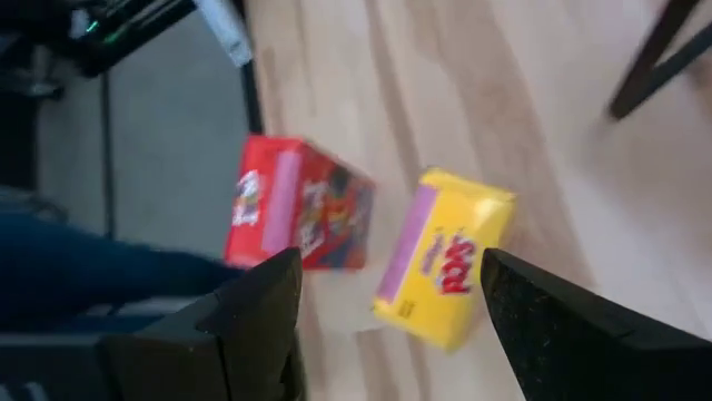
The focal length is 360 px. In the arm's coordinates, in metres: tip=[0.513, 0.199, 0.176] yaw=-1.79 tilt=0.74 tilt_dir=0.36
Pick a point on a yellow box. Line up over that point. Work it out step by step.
Yellow box: at (446, 262)
Where the gripper would land: (424, 269)
Error right in the picture ≈ 0.009 m
Error up in the picture ≈ 0.002 m
Picture right, in the arm's axes = (cos(yaw), sin(yaw)) = (cos(-1.79), sin(-1.79)) = (-0.217, -0.976)
Picture up, in the arm's axes = (-sin(yaw), cos(yaw)) = (0.976, -0.217)
Move = error right * picture right + error up * picture up = 0.009 * (-0.217, -0.976) + 0.002 * (0.976, -0.217) = (0.000, -0.009) m
Target = tip + move = (0.513, 0.199) + (0.000, -0.009) = (0.513, 0.190) m
Length of the move = sqrt(0.000^2 + (-0.009)^2) = 0.009 m
Lined up before the move (within 0.02 m)? 0.009 < 0.02, so yes
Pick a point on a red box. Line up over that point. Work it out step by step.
Red box: at (296, 217)
Where the gripper would land: (424, 269)
Error right in the picture ≈ -0.080 m
Error up in the picture ≈ 0.031 m
Picture right, in the arm's axes = (cos(yaw), sin(yaw)) = (cos(-1.79), sin(-1.79)) = (-0.217, -0.976)
Picture up, in the arm's axes = (-sin(yaw), cos(yaw)) = (0.976, -0.217)
Move = error right * picture right + error up * picture up = -0.080 * (-0.217, -0.976) + 0.031 * (0.976, -0.217) = (0.048, 0.071) m
Target = tip + move = (0.513, 0.199) + (0.048, 0.071) = (0.561, 0.270) m
Length of the move = sqrt(0.048^2 + 0.071^2) = 0.086 m
Lined up before the move (within 0.02 m)? 0.086 >= 0.02, so no
